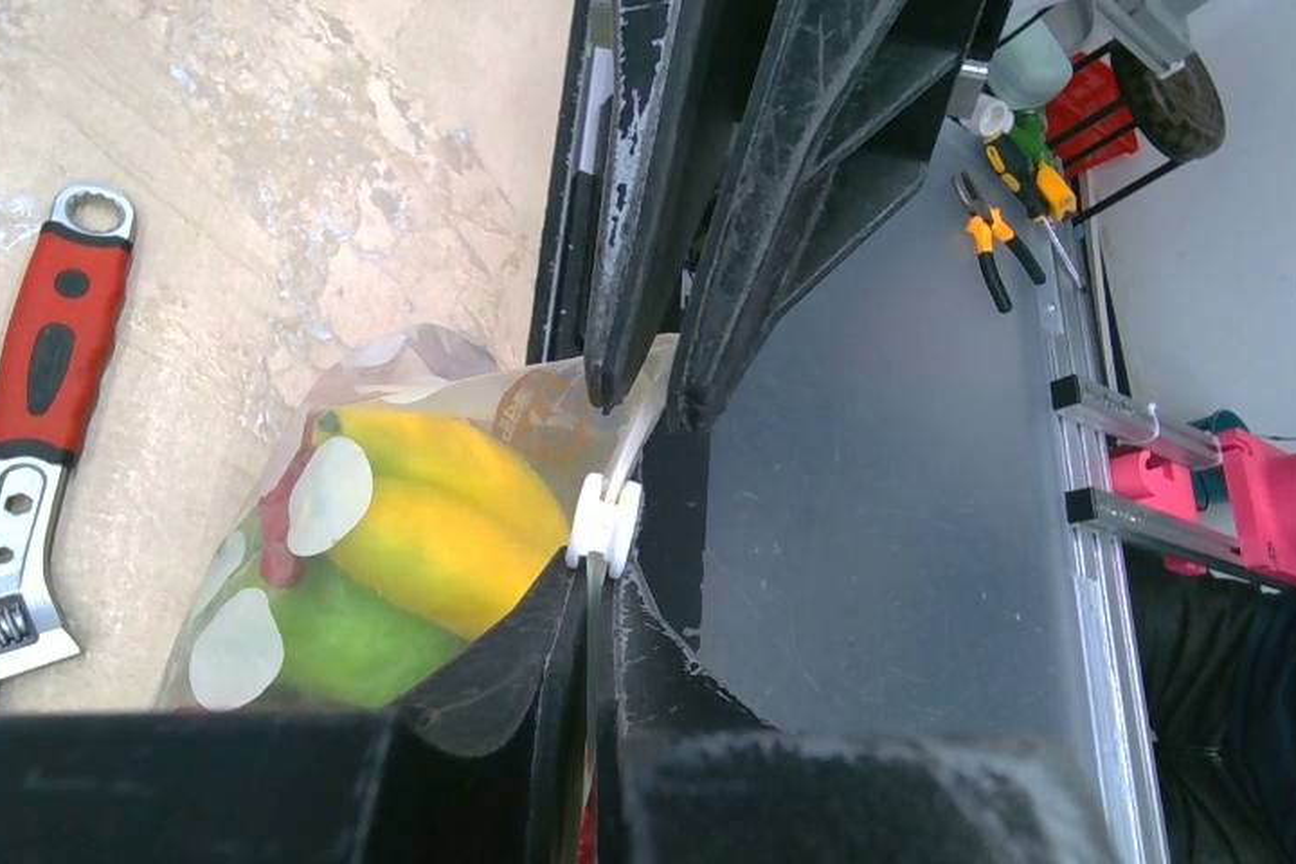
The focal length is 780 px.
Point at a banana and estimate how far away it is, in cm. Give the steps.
Pixel: (429, 549)
Opposite edges: (414, 612), (465, 503)
Apparent span = sqrt((465 - 414)**2 + (612 - 503)**2) = 120 px
Physical span ~ 3.3 cm
Distance from the camera = focal length * physical span / apparent span = 780 * 3.3 / 120 = 21.4 cm
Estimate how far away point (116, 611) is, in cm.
32.0
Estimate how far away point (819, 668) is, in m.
0.50
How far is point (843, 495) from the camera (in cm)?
55.3
